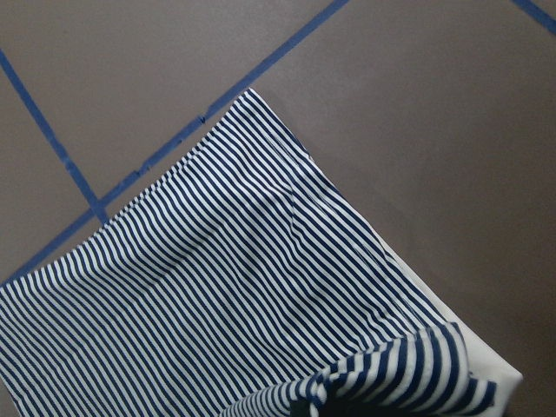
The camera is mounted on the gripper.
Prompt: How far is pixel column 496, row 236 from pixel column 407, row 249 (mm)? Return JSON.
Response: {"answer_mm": 64}

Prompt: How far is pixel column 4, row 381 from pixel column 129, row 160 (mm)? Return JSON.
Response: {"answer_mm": 224}

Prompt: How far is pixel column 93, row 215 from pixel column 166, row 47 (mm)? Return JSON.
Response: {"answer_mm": 176}

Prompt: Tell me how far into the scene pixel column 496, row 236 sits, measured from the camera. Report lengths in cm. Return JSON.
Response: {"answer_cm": 29.6}

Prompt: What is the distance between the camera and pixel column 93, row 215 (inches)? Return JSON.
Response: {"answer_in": 14.6}

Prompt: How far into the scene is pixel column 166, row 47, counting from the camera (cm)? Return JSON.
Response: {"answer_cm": 39.3}

